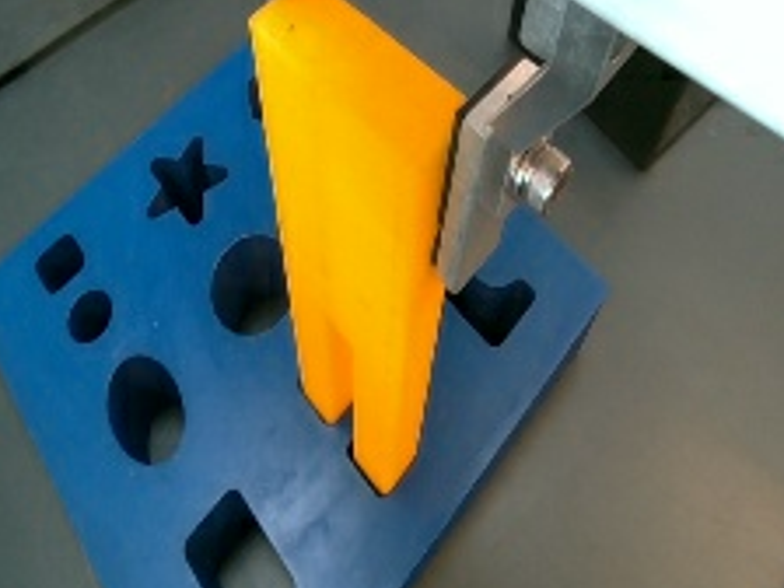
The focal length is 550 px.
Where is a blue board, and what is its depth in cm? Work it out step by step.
Position in the image: (141, 302)
Edges: (34, 234), (443, 534)
Apparent size = sqrt((443 - 34)**2 + (534 - 234)**2) = 507 px
True size ~ 23.8 cm
Depth = focal length * true size / apparent size = 550 * 23.8 / 507 = 25.8 cm
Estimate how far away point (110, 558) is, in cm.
22.5
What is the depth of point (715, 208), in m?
0.32
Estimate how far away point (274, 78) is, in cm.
13.5
